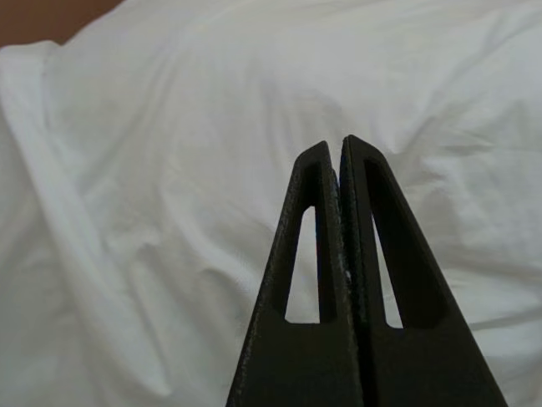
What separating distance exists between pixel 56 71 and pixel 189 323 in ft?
0.998

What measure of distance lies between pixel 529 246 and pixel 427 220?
9.7cm

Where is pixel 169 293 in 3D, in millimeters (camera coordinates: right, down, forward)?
(-94, 84, 516)

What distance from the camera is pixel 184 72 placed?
21.07 inches

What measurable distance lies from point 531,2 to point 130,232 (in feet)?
1.648

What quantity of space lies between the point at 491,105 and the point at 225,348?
347 mm

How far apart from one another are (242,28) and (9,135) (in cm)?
27.6

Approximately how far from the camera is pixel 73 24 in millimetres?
2121

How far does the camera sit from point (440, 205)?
1.673 feet

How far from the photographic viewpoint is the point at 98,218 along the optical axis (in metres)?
0.528

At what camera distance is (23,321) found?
0.572 meters

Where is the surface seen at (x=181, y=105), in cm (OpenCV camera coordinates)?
(-8.6, -9.5, 52.6)

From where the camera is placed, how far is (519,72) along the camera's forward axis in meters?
0.508

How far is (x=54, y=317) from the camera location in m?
0.566

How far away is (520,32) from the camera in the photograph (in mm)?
537

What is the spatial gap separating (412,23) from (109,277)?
1.321 feet

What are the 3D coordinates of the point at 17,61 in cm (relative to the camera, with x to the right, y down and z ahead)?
(-27.4, -15.4, 59.2)

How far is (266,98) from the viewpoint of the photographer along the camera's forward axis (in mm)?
519
